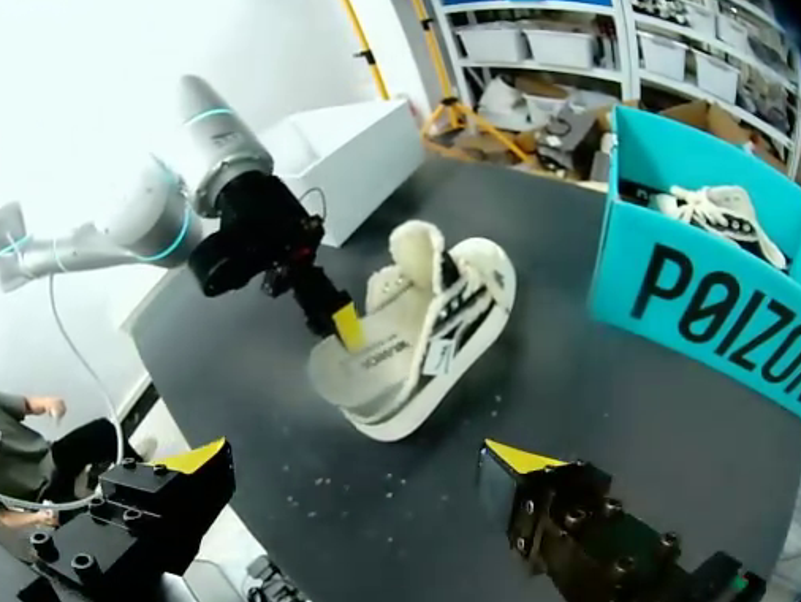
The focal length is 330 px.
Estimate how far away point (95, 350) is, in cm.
129.0
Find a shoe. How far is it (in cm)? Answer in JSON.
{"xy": [439, 306], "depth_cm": 27.1}
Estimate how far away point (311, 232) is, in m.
0.266
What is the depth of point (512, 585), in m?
0.196
